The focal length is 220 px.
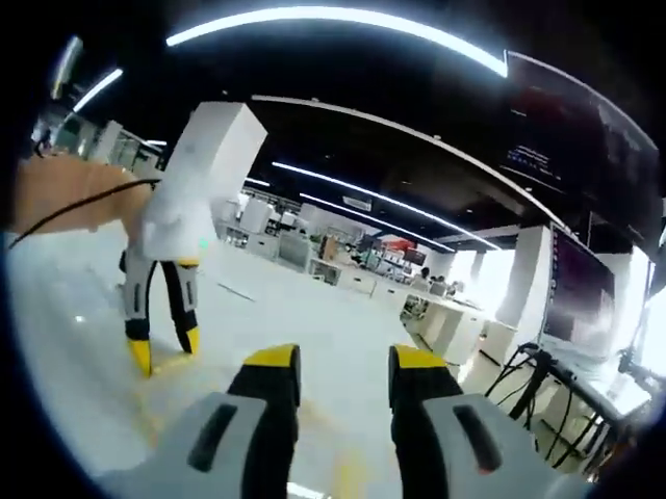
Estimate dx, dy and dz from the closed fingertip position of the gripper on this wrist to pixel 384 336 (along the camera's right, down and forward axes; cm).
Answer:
(10.1, 18.6, 46.3)

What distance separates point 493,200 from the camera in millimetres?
3130

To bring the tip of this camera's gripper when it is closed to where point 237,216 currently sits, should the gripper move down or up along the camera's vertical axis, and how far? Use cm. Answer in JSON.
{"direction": "up", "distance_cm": 55.5}

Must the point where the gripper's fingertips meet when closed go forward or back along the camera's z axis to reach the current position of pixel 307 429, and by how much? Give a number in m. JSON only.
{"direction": "forward", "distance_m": 0.045}

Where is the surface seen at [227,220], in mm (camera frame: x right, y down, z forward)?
(-1559, -415, 2589)

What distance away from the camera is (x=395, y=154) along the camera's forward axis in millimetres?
3158

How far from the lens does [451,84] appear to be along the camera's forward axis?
5.111 feet

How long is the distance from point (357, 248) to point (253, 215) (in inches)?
107.04

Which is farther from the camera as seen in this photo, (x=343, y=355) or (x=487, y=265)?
(x=487, y=265)

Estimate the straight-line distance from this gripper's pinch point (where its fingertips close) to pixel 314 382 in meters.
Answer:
0.204

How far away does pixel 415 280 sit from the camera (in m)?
4.310

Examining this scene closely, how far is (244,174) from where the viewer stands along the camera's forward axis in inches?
133.21

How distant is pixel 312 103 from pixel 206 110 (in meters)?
1.924

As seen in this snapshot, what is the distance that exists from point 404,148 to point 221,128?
2760 millimetres

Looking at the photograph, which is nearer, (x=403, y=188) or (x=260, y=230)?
(x=260, y=230)

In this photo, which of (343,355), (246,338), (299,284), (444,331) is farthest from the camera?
(444,331)

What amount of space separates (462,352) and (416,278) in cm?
207.8

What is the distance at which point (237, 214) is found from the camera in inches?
109.79

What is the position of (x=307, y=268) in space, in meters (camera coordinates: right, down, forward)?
(-0.386, 0.170, 2.226)

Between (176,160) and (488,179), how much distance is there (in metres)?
4.865

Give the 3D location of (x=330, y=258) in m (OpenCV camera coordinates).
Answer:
(-0.183, 0.076, 2.711)

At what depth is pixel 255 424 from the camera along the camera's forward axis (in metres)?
0.046

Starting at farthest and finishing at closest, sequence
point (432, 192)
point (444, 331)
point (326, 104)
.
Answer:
point (432, 192) → point (444, 331) → point (326, 104)

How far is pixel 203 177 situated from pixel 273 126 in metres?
1.598

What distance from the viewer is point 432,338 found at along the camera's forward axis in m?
2.938

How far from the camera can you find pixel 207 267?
1.892 feet

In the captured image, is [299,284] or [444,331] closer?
[299,284]
